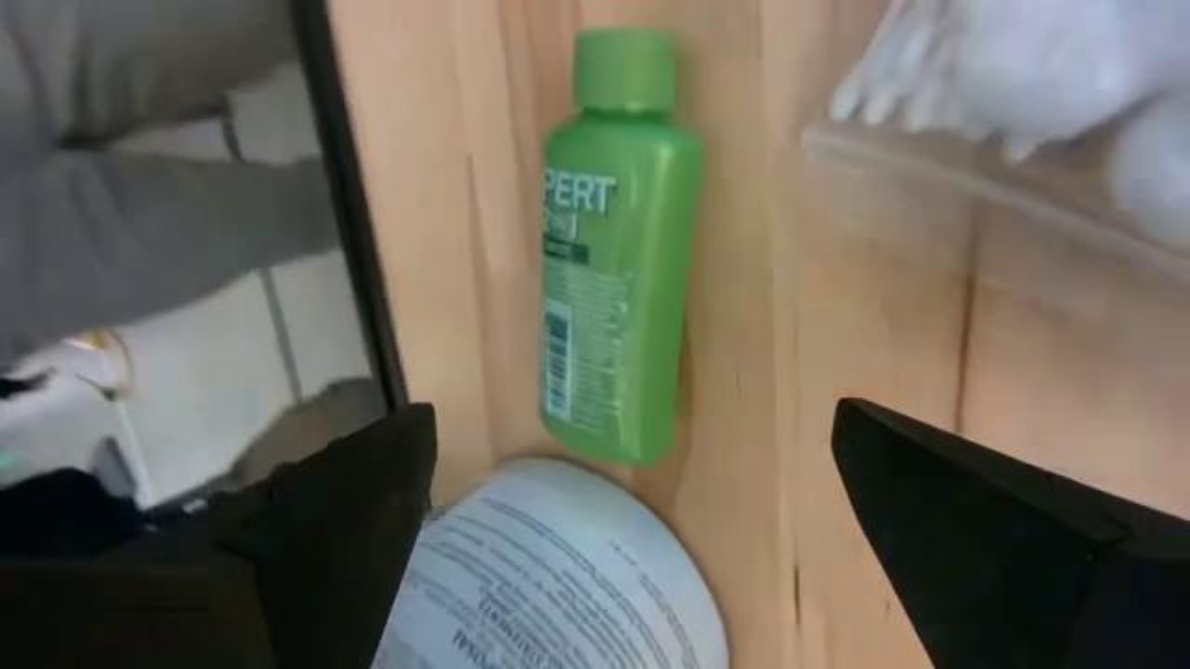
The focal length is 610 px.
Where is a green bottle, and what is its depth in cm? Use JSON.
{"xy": [620, 246], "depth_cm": 12.7}
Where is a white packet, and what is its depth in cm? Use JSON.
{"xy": [1006, 112], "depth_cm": 9.9}
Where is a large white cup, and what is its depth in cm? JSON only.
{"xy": [540, 577], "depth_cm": 15.8}
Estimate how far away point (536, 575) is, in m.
0.158
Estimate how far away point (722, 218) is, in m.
0.142
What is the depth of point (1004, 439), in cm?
12.3
